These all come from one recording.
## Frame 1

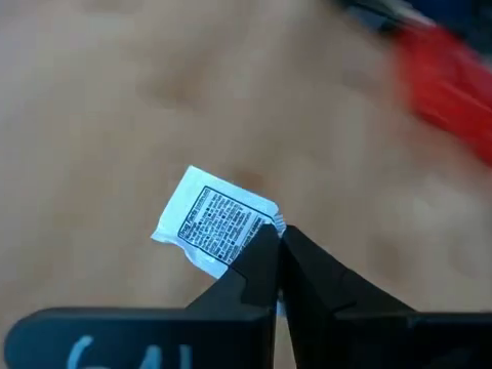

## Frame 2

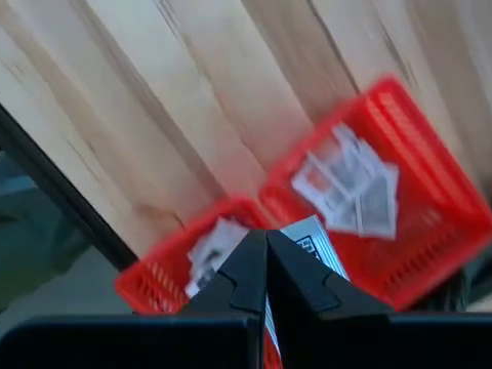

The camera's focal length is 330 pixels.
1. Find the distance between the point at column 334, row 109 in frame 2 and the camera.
Approximately 27.2cm.
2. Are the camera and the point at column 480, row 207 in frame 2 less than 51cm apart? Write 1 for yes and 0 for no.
1
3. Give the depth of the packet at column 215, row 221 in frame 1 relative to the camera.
It's roughly 11.0cm from the lens.
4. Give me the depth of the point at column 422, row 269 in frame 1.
28.0cm, roughly.
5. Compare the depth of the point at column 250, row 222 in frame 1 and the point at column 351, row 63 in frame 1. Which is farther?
The farther one is the point at column 351, row 63 in frame 1.
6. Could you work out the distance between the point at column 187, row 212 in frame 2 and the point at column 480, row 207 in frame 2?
Somewhere around 22.5cm.
